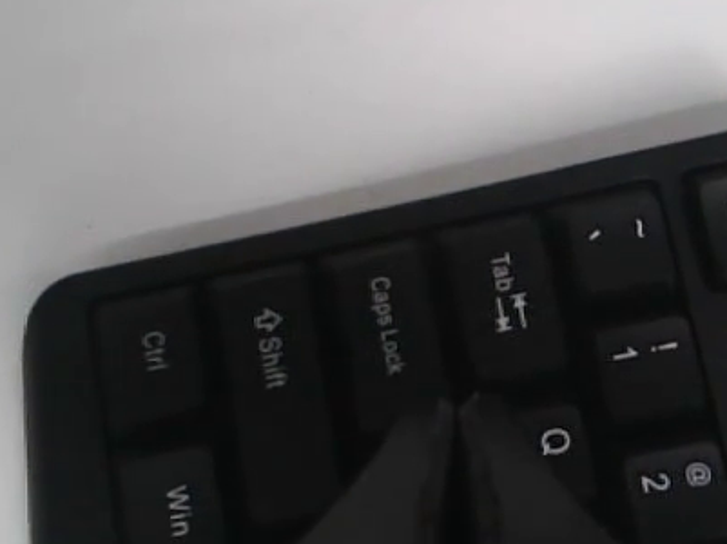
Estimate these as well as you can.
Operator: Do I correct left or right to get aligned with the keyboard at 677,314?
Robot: The answer is right.
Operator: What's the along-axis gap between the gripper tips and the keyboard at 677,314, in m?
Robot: Looks like 0.025 metres.
